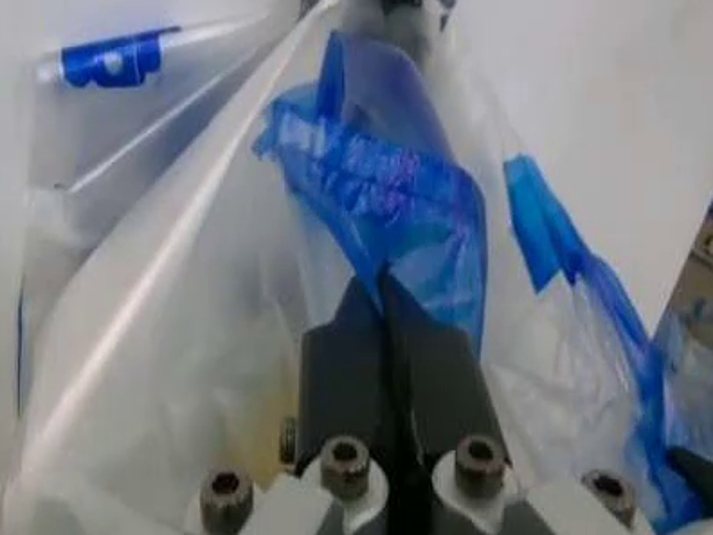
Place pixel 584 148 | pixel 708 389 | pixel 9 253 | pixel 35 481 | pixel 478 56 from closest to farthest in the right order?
pixel 35 481, pixel 9 253, pixel 478 56, pixel 584 148, pixel 708 389

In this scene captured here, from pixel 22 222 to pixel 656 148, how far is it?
0.51 metres

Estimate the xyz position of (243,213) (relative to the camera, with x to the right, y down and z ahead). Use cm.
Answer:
(-5.1, -1.8, 26.2)

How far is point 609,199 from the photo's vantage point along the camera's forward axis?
0.52m

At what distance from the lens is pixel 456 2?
0.35 m

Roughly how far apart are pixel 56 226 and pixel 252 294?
9.2 cm

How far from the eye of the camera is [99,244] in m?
0.27

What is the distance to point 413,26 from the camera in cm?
29.8

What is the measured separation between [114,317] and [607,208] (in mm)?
435

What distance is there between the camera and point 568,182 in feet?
1.57

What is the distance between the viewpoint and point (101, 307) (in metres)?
0.24

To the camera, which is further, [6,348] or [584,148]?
[584,148]

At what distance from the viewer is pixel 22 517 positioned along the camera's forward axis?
0.22 meters

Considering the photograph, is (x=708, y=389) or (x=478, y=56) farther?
(x=708, y=389)

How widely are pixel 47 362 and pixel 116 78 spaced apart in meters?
0.10

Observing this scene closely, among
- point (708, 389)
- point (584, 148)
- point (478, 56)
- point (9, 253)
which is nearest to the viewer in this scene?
point (9, 253)

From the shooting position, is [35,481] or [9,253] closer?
[35,481]

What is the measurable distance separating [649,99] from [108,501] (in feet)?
1.55

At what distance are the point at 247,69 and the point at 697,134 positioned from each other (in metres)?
0.47

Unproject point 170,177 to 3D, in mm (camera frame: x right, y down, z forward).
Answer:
(-82, -30, 253)

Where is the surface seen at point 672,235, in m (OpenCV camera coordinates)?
(0.322, -0.024, 0.615)

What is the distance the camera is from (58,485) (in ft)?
0.74

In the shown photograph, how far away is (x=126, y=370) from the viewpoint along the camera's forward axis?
9.42 inches
